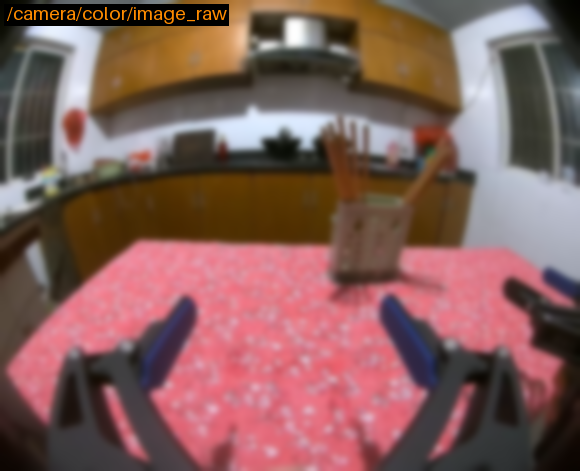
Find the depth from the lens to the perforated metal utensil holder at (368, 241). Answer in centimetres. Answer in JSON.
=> {"estimate_cm": 34.8}
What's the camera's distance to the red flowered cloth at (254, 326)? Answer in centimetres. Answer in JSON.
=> {"estimate_cm": 26.9}
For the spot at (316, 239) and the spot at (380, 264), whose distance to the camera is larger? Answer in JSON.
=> {"estimate": "spot at (316, 239)"}
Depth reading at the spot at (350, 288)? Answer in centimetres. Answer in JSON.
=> {"estimate_cm": 35.4}
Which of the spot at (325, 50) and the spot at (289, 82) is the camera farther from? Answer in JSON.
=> {"estimate": "spot at (289, 82)"}
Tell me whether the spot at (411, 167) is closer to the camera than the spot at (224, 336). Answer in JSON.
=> {"estimate": false}
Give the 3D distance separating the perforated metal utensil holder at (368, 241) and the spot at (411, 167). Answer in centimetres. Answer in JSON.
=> {"estimate_cm": 198.9}
